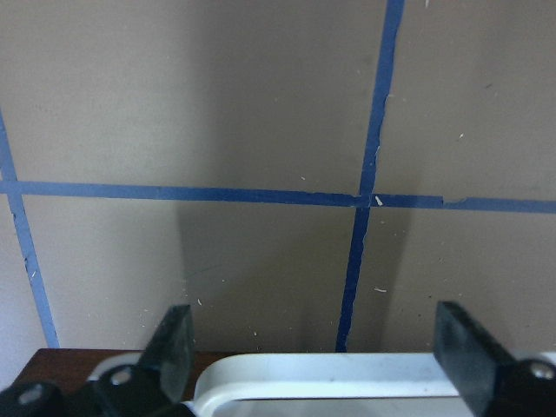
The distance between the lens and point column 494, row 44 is 23.8 centimetres.
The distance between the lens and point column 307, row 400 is 20.9 centimetres.
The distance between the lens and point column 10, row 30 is 22.9 centimetres.
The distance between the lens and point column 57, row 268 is 29.9 centimetres.
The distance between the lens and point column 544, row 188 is 27.8 centimetres.
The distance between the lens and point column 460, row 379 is 12.2 centimetres.
